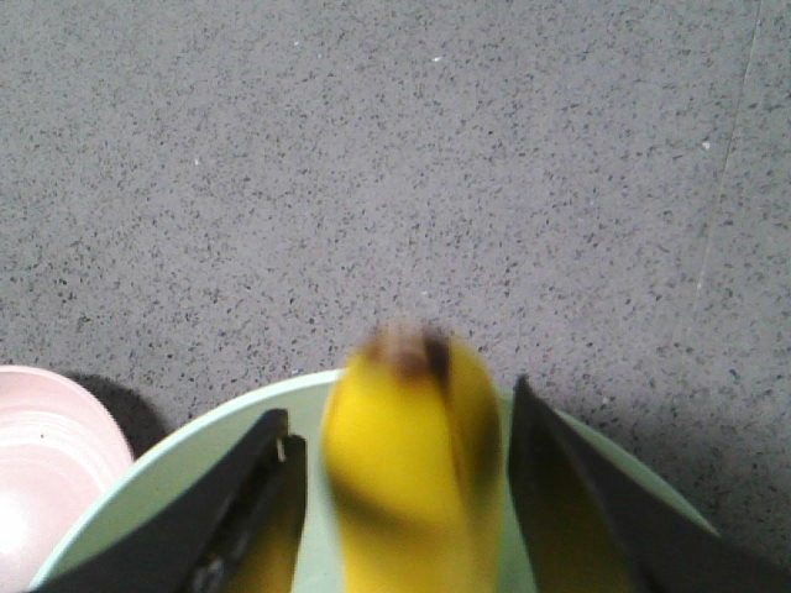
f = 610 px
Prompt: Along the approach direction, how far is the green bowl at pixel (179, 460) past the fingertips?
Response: 4.4 cm

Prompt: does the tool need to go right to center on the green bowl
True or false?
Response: False

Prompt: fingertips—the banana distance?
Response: 1.6 cm

